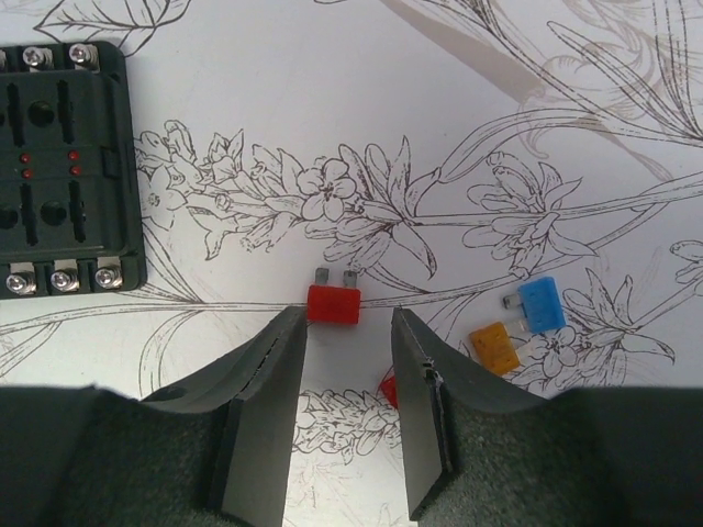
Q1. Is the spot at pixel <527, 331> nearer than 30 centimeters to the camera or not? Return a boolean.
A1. true

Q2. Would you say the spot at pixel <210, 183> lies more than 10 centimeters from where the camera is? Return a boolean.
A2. true

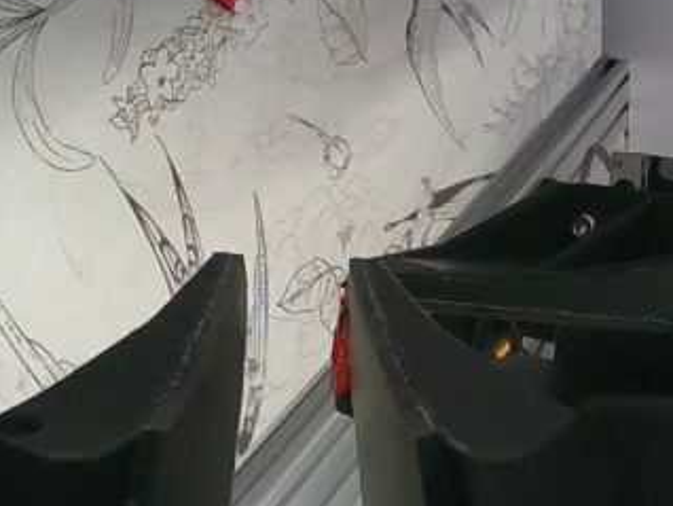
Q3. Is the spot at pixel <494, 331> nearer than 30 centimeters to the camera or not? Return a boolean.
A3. true

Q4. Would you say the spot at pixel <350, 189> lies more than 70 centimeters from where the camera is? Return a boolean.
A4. false

